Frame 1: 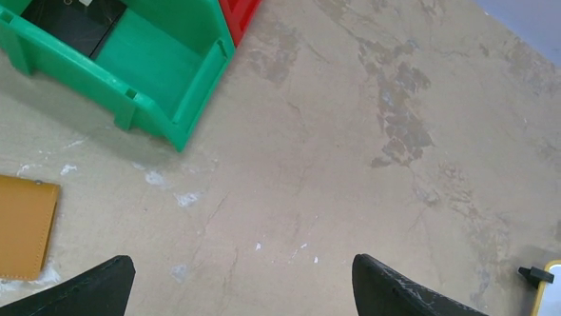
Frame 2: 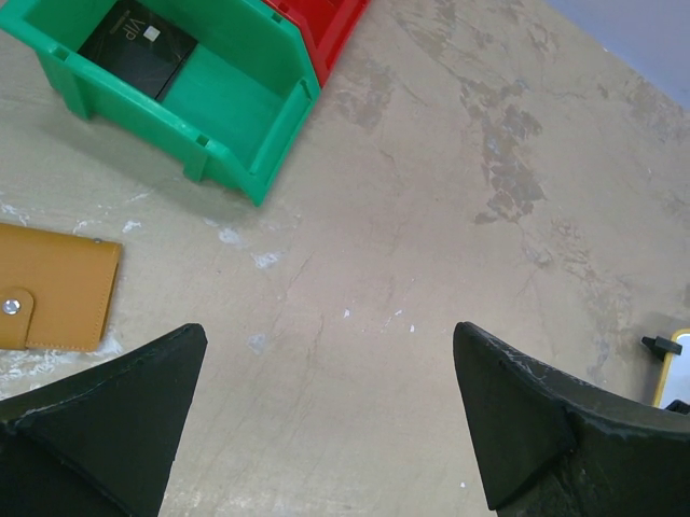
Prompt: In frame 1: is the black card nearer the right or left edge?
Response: left

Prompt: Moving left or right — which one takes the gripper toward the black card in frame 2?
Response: left

